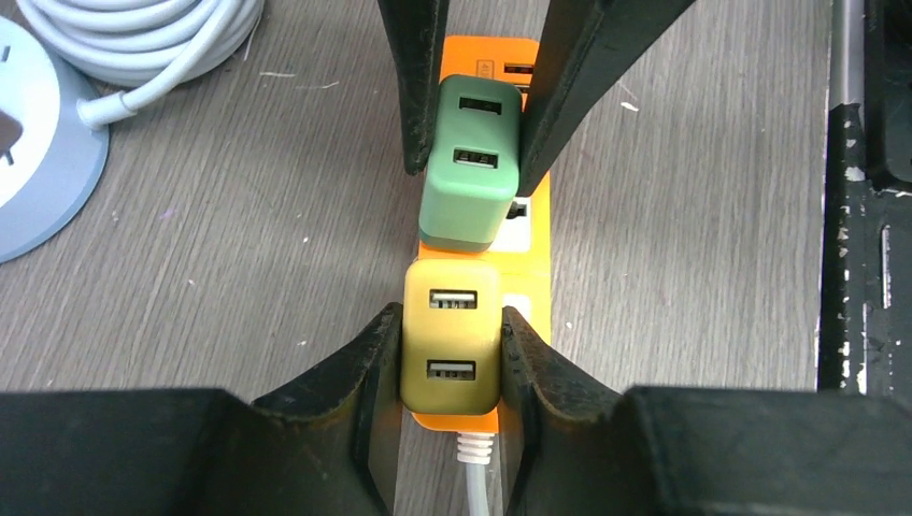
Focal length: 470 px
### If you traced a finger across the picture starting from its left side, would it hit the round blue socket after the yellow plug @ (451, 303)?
no

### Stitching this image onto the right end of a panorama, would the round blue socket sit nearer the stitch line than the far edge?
yes

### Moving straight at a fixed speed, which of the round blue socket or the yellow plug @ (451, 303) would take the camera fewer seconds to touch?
the yellow plug

